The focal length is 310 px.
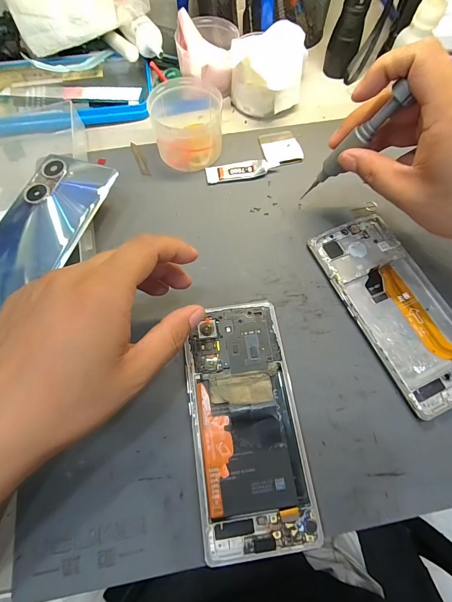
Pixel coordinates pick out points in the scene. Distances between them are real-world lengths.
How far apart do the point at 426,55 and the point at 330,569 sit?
0.51 metres

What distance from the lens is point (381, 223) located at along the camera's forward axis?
269 mm

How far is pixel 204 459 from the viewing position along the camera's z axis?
19.9cm

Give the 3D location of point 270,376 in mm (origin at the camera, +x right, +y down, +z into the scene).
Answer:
(31, 53, 215)

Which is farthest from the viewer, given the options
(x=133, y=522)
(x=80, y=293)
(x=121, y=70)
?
(x=121, y=70)

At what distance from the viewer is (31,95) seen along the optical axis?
323 mm

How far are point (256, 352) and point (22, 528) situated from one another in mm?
186

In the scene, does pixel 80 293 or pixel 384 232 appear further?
pixel 384 232

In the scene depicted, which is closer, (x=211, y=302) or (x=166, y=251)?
(x=166, y=251)

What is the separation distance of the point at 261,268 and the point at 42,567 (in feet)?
0.81

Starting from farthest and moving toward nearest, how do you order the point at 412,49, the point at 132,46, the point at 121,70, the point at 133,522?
the point at 121,70
the point at 132,46
the point at 133,522
the point at 412,49

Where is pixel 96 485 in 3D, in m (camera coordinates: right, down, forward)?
(-0.084, 0.120, 0.199)

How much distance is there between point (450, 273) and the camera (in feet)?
0.84

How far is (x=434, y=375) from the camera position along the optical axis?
22.2 cm

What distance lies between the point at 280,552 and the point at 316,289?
179 millimetres

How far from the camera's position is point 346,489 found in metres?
0.20

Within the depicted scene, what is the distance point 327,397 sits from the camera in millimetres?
221

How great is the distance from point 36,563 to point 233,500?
125 mm

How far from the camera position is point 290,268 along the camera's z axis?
0.26 meters

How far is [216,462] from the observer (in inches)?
7.78

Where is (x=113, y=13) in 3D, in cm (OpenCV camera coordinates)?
(-12.3, -31.3, 33.3)

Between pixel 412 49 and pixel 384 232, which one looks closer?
pixel 412 49

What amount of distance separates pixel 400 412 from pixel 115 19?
46.9cm
